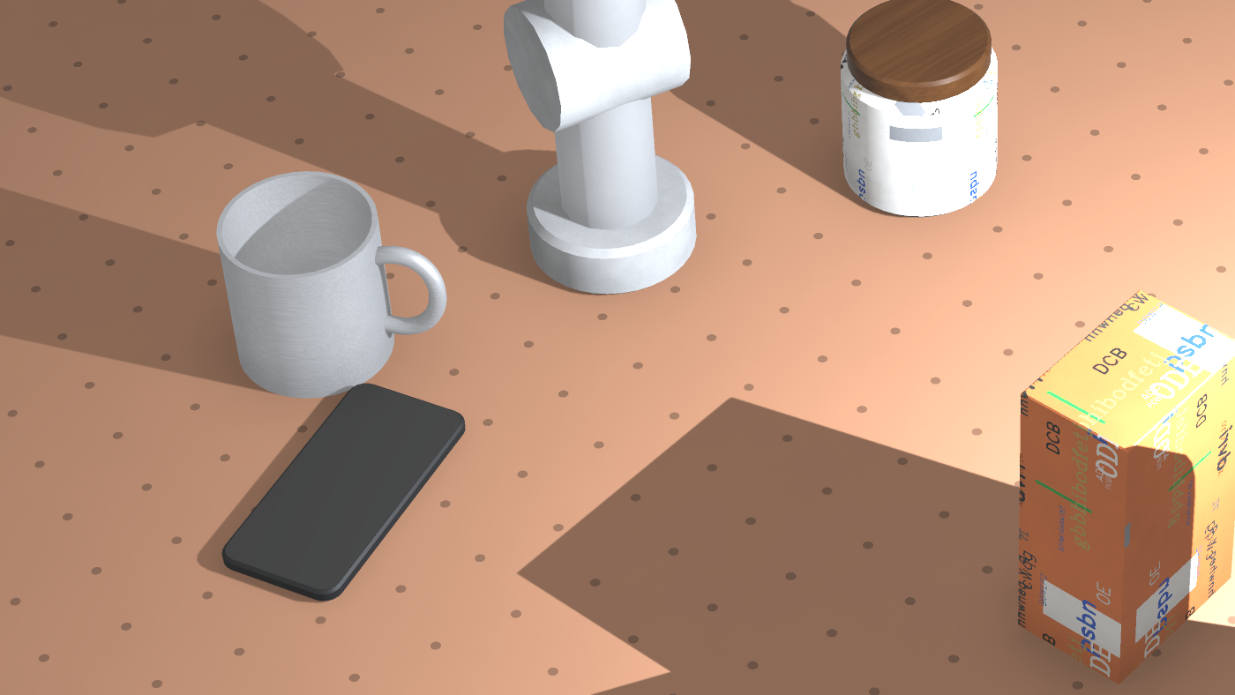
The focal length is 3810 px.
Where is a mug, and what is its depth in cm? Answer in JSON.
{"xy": [323, 308], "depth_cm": 209.3}
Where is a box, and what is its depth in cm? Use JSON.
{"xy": [1126, 485], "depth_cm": 184.4}
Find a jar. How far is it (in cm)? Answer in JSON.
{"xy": [919, 107], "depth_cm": 215.5}
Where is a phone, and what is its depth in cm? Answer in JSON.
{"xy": [343, 491], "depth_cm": 207.0}
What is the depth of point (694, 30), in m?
2.355
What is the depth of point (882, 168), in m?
2.190
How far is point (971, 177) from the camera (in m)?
2.199
